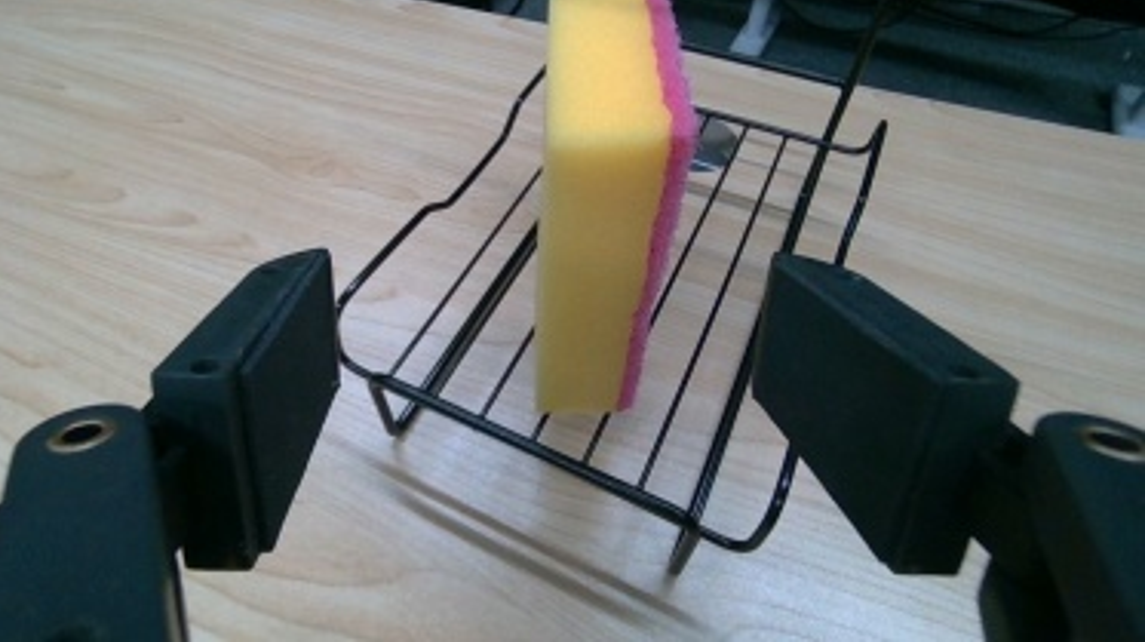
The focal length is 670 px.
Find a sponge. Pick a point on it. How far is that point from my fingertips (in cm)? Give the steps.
Where the fingertips would meet: at (546, 312), depth ≈ 11.2 cm
Sponge: at (618, 112), depth ≈ 13.4 cm
Ahead = object depth - fingertip depth = 13.4 - 11.2 = 2.2 cm
Right of the fingertips ≈ 1.6 cm
Down from the fingertips ≈ -3.9 cm
Total distance = sqrt(ahead^2 + right^2 + down^2) = sqrt(2.2^2 + 1.6^2 + (-3.9)^2) = 4.8 cm
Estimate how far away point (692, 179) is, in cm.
33.0
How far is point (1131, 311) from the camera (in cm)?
26.7
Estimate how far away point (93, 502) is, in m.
0.055
